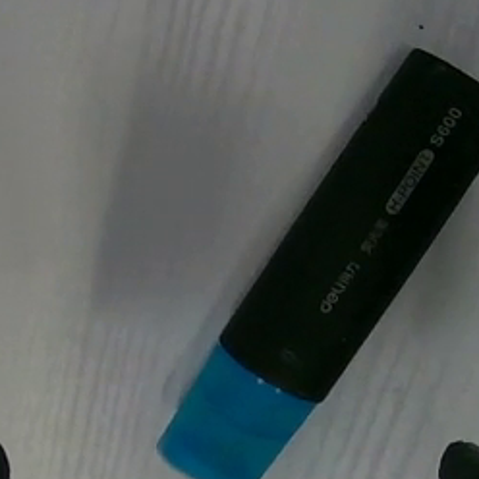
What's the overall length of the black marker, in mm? 103 mm
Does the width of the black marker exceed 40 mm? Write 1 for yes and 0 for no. 0
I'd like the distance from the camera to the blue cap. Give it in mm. 170 mm
